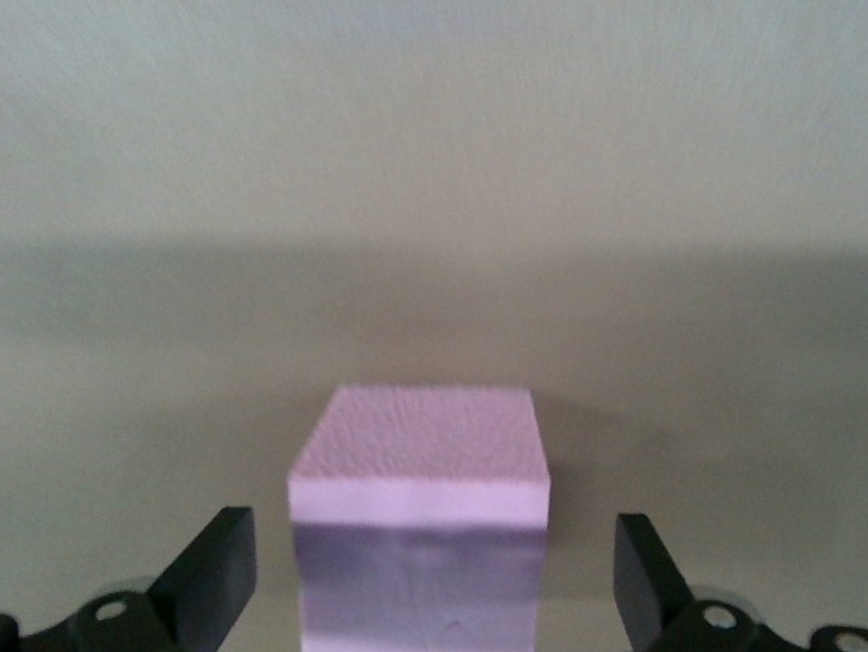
The straight-line distance between the gripper tips and the pink block at <422, 432> is 3 cm.
